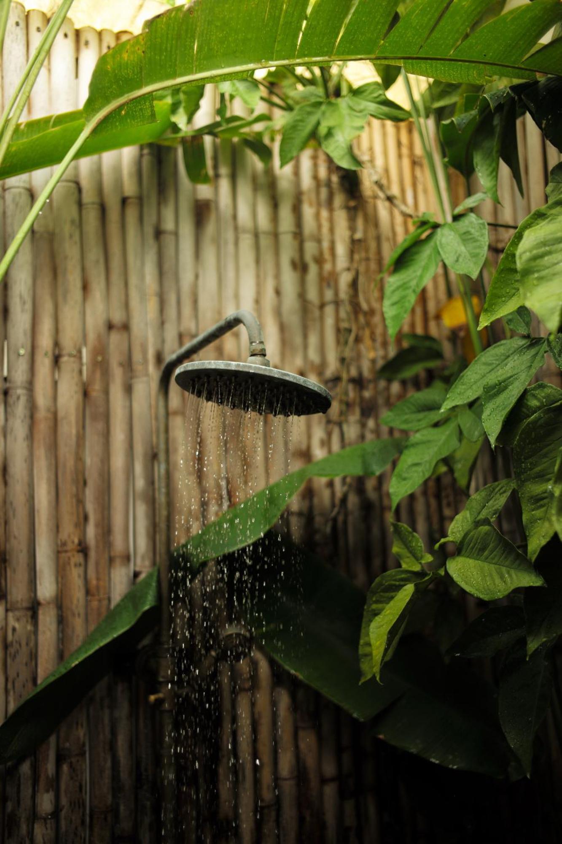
Width of the bamboo pole at (68,434) please.
[a] 3 centimeters
[b] 6 centimeters
a
